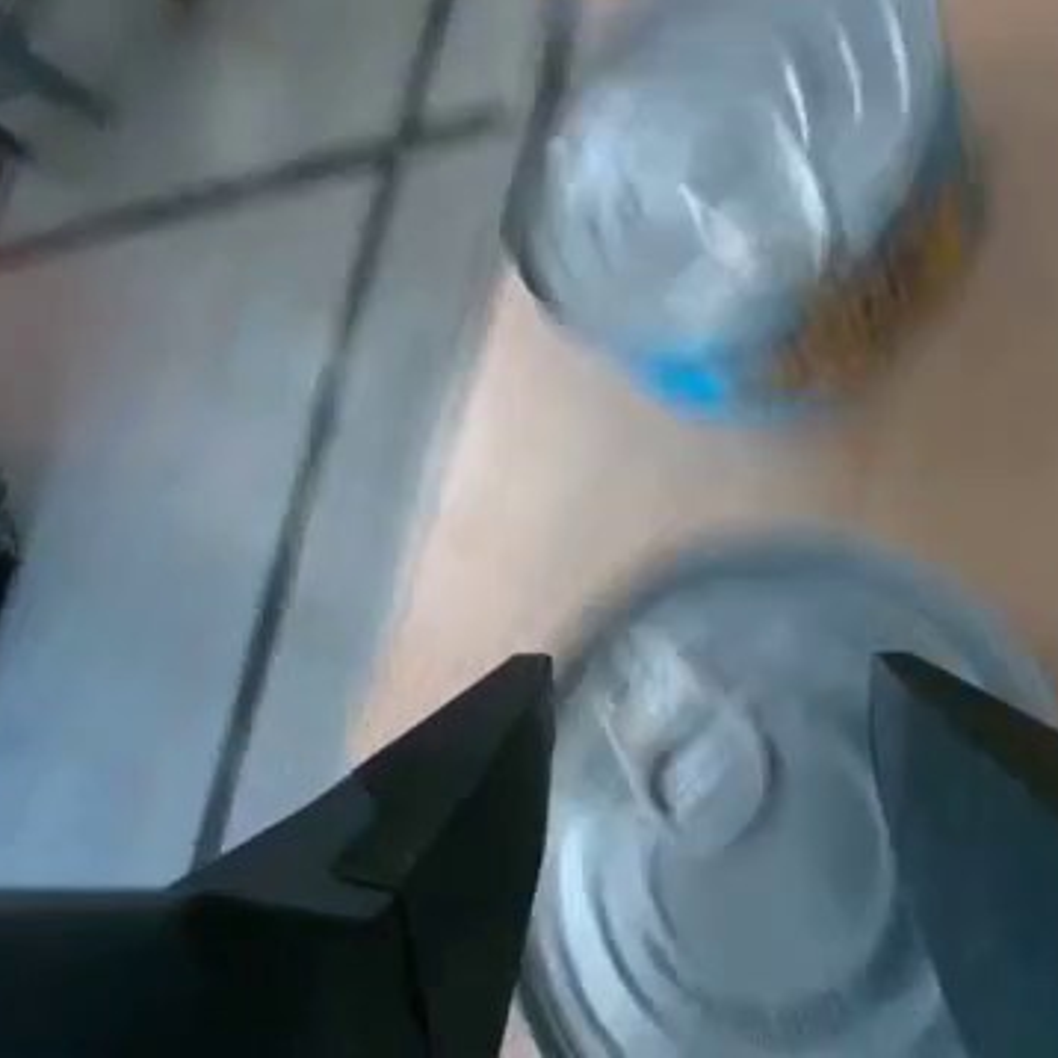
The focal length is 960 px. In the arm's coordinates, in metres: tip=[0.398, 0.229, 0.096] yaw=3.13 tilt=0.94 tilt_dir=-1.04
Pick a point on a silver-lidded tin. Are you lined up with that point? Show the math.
Silver-lidded tin: at (749, 855)
Spot straight below the gripper: (806, 733)
Error right in the image ≈ -0.011 m
Error up in the image ≈ -0.014 m
Image right, in the arm's axes = (cos(yaw), sin(yaw)) = (cos(3.13), sin(3.13)) = (-1.000, 0.012)
Image up, in the arm's axes = (-sin(yaw), cos(yaw)) = (-0.012, -1.000)
Move = error right * image right + error up * image up = -0.011 * (-1.000, 0.012) + (-0.014) * (-0.012, -1.000) = (0.011, 0.014) m
Goal = tip + move = (0.398, 0.229) + (0.011, 0.014) = (0.409, 0.243) m
Length of the move = sqrt(0.011^2 + 0.014^2) = 0.018 m
Lined up (within 0.02 m)? 0.018 < 0.02, so yes
